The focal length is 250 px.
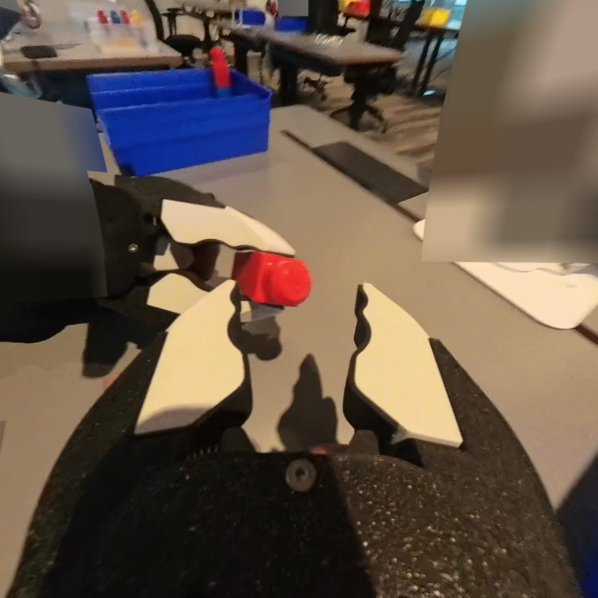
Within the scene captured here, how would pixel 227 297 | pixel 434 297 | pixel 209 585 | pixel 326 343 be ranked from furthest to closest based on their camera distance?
pixel 434 297
pixel 326 343
pixel 227 297
pixel 209 585

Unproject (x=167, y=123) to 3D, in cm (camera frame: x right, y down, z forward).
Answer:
(-21.5, -28.7, 41.0)

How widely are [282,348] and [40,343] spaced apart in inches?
9.34

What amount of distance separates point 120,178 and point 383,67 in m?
3.181

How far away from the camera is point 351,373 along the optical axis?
7.4 centimetres

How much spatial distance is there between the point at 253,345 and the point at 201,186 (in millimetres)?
331

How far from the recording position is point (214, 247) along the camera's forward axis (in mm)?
226

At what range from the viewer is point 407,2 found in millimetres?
4231

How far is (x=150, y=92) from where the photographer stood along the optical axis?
1.706 ft

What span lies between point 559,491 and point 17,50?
7.272 ft

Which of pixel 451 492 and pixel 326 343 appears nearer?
pixel 451 492

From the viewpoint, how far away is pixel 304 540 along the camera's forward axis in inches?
1.61

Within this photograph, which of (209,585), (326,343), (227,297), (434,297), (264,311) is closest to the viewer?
(209,585)

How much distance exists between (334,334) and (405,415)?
20.7 centimetres

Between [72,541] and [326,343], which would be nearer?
[72,541]

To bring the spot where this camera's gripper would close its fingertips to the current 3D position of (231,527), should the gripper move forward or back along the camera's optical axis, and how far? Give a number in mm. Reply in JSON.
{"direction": "back", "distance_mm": 101}

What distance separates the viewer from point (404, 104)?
11.740 ft

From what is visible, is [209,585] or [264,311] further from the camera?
[264,311]

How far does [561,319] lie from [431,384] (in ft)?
1.141

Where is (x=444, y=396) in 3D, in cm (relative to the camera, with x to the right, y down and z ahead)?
(3.9, 2.6, 6.8)

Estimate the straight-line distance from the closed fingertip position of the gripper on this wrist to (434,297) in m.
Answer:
0.237

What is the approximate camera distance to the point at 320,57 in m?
1.893

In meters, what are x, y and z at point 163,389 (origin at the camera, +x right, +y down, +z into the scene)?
(-0.037, 0.025, 0.068)

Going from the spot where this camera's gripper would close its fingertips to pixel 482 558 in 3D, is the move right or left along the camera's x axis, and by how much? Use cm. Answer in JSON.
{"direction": "right", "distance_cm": 2.9}

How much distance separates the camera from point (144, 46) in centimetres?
136.0

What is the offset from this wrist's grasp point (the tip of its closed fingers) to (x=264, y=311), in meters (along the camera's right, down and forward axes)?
(-0.024, 0.020, 0.037)

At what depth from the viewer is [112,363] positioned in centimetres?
23.7
